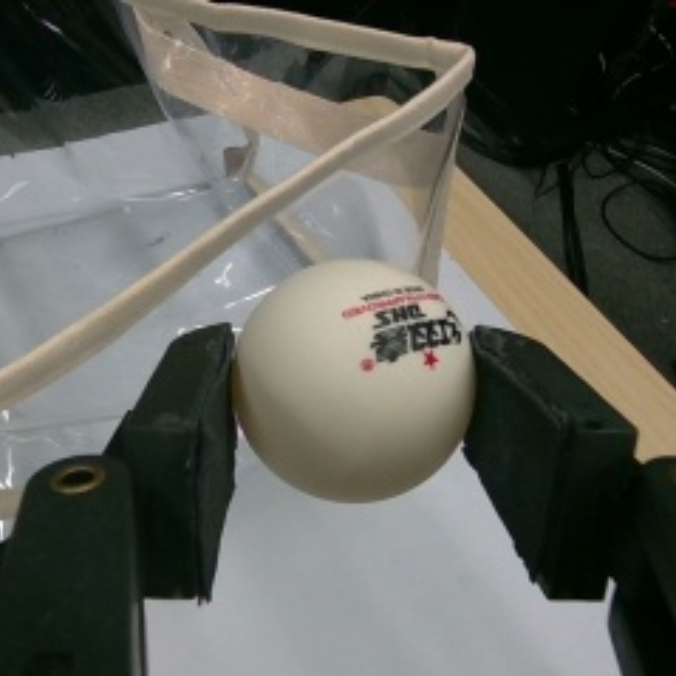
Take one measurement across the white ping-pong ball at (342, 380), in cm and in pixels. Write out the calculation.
True size ≈ 3.5 cm
Opposite edges: (233, 380), (473, 380)
Size in the image = 473 - 233 = 240 px
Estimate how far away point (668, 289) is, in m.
1.401
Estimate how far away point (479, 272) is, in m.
0.466
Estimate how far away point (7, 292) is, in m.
0.358
